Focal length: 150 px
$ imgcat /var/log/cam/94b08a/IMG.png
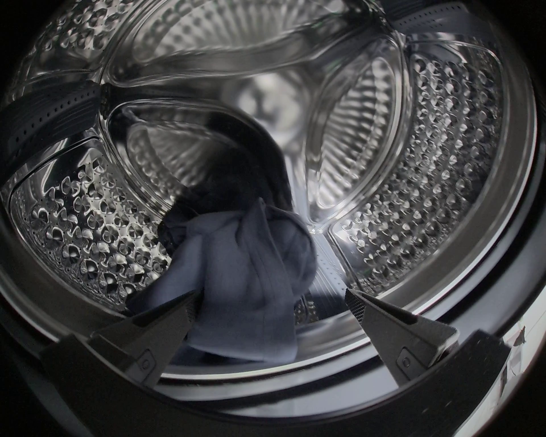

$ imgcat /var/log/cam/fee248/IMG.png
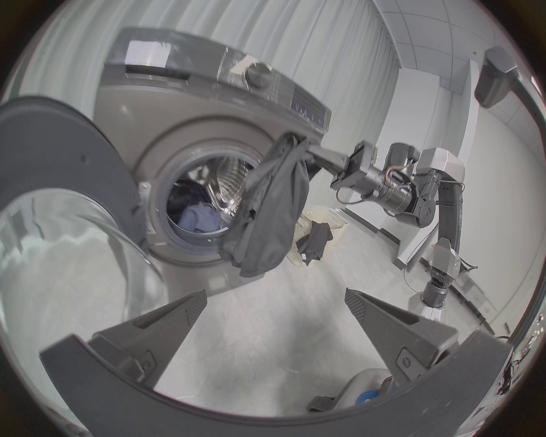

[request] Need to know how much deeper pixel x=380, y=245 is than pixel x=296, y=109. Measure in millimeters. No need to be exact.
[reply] About 1467 mm.
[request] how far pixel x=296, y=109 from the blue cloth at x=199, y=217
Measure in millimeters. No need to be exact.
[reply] About 465 mm.
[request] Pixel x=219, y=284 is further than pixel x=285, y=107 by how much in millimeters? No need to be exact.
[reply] About 264 mm.
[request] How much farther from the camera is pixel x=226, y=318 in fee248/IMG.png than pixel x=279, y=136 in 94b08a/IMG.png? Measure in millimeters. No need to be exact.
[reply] 355 mm.
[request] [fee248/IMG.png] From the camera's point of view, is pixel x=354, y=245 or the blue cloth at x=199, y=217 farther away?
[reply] Pixel x=354, y=245.
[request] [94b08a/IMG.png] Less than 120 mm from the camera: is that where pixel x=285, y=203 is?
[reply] No.
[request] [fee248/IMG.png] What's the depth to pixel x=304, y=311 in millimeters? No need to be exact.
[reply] About 685 mm.
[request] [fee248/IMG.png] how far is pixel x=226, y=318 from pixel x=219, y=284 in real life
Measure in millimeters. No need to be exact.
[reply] About 156 mm.
